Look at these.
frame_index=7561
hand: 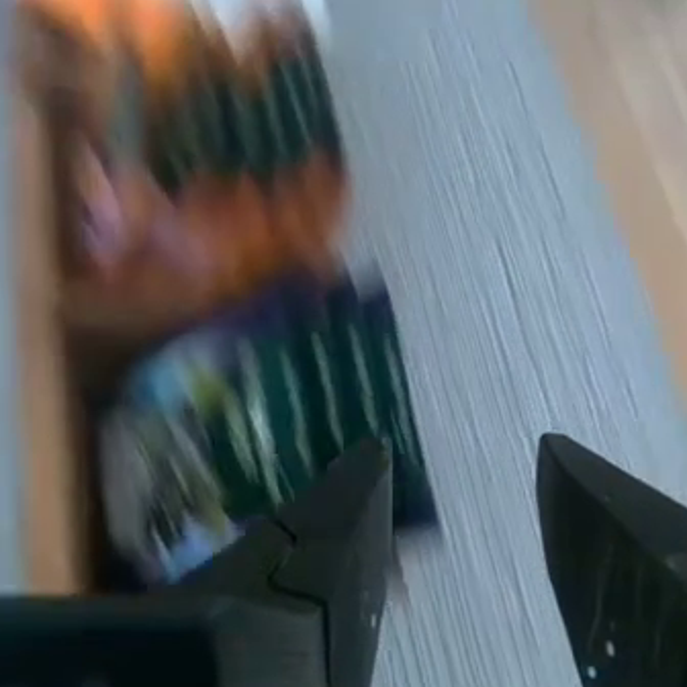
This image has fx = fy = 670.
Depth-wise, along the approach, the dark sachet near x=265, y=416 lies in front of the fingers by 45 millimeters.
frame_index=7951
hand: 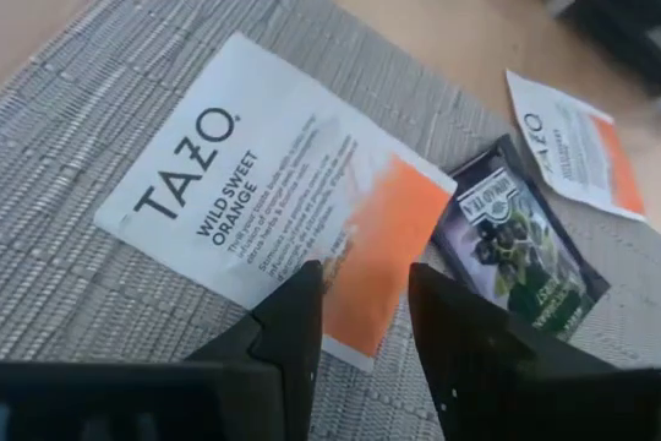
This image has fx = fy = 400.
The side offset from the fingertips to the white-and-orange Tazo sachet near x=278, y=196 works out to 22 millimeters to the left.
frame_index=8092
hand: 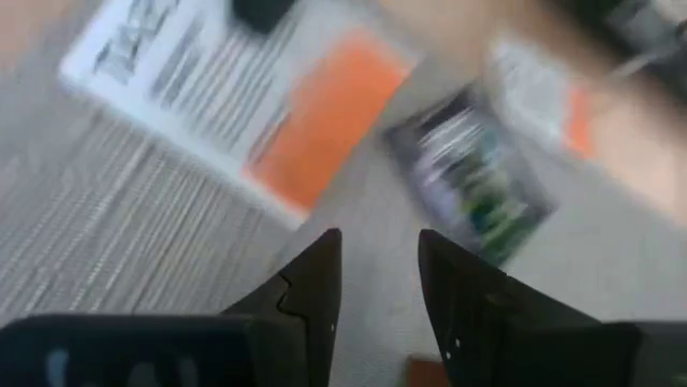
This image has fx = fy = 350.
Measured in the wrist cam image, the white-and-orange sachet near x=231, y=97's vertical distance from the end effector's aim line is 45 millimeters up.
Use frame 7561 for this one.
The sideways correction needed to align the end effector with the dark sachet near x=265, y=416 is 44 millimeters to the left.
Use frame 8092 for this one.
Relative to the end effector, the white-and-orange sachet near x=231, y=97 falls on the left.
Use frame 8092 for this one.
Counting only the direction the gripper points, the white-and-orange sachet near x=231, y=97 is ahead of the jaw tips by 26 millimeters.
